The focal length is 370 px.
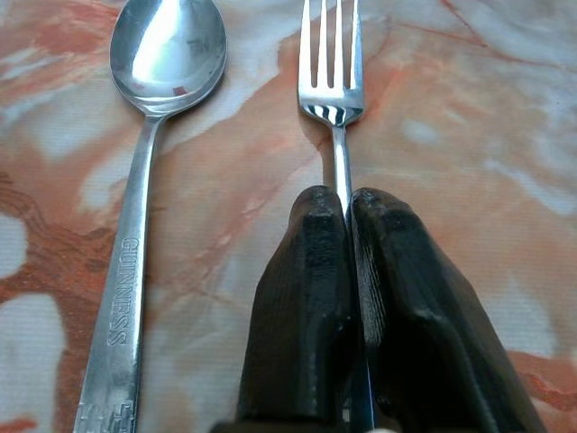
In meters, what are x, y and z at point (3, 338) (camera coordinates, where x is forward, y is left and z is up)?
(0.088, 0.070, -0.031)

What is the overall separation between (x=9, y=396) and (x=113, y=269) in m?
0.034

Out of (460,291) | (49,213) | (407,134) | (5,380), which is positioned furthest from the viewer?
(407,134)

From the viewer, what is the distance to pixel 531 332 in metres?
0.096

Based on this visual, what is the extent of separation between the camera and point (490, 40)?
157 mm

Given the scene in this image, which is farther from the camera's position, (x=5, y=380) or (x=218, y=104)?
(x=218, y=104)

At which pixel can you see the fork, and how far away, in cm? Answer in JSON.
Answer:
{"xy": [332, 97], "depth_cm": 13.5}

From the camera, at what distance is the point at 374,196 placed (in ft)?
0.319

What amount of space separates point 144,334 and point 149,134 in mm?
62

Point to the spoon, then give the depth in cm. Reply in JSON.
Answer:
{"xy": [154, 108], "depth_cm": 12.2}

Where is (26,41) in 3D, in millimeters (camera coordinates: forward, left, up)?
(143, 103, 68)

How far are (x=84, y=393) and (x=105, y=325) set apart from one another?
1.5 centimetres

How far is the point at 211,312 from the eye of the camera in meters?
0.094

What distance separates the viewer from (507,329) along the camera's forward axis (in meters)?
0.097

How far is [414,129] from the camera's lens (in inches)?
5.16

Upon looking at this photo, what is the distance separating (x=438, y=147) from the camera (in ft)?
0.419

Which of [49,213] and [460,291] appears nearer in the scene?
[460,291]

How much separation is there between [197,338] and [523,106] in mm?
146

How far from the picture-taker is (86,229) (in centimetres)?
10.4
